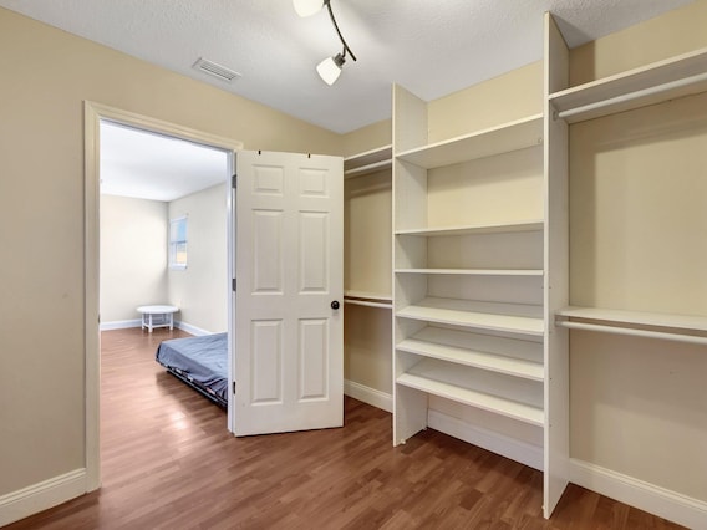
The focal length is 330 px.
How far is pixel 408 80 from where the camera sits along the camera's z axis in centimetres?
234

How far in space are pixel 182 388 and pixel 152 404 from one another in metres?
0.42

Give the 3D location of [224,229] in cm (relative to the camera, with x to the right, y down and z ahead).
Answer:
(-210, -58, 553)

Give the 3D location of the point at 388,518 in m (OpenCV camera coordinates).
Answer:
(0.19, 1.30, 1.68)

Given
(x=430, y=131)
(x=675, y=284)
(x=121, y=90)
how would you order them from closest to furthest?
1. (x=675, y=284)
2. (x=121, y=90)
3. (x=430, y=131)

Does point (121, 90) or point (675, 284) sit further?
point (121, 90)

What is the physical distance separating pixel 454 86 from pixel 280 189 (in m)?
1.52

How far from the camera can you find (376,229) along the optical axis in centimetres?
306

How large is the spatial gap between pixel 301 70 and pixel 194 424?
2.81 metres

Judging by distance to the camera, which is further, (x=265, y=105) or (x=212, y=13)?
(x=265, y=105)

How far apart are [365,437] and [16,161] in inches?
105

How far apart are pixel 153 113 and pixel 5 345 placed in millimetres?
1534

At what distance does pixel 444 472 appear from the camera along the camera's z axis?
2.04 m

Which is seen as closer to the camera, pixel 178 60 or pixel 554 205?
pixel 554 205

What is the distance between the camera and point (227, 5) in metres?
1.70

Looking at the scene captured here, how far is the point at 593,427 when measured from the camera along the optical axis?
1.83 m

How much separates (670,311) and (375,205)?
7.18 feet

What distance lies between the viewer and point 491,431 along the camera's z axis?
2.26 meters

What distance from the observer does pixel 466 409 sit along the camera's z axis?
240cm

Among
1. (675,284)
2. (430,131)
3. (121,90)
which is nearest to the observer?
(675,284)

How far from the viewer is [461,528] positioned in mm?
1604

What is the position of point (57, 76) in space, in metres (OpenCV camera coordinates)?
(-1.62, -1.04, 1.90)

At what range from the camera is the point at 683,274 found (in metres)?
1.55
